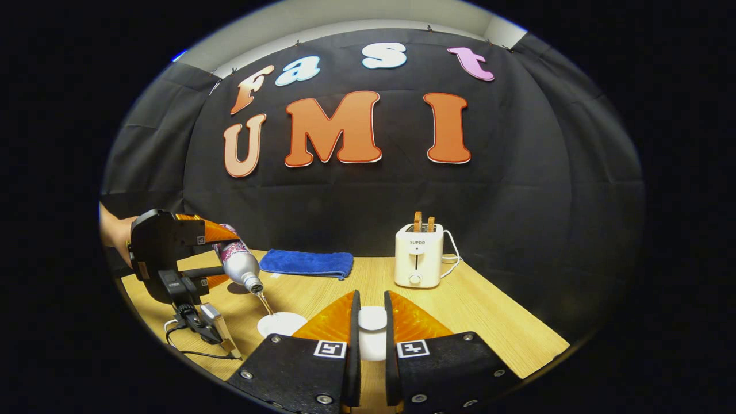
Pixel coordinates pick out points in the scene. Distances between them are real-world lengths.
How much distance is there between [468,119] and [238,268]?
29.46 inches

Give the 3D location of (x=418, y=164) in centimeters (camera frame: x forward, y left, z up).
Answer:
(56.5, -16.1, 17.4)

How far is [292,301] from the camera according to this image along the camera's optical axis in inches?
14.51

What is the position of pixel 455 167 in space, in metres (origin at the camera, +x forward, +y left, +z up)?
(0.541, -0.284, 0.165)

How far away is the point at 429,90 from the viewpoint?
1.609 ft

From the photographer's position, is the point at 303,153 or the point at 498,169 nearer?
the point at 498,169

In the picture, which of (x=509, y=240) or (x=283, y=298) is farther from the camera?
(x=509, y=240)

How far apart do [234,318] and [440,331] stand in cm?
42.2

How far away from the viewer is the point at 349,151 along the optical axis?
587mm

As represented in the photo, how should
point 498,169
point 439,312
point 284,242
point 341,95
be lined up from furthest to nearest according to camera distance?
1. point 284,242
2. point 341,95
3. point 498,169
4. point 439,312

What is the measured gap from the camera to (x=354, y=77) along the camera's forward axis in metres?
0.529

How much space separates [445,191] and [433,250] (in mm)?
271

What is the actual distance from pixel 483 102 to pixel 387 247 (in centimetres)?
71.7

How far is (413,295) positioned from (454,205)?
0.361 m

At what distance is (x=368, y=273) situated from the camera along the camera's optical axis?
21.10 inches

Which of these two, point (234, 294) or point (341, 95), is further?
point (341, 95)

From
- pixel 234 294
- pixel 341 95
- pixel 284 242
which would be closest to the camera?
pixel 234 294

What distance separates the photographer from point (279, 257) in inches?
23.52

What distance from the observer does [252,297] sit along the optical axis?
35.4 centimetres

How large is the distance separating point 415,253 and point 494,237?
382 millimetres

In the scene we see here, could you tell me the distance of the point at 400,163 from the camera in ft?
1.884

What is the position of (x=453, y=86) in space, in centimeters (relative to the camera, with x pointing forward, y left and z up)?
(46.6, -31.0, 52.1)

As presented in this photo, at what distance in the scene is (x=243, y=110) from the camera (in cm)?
61.5
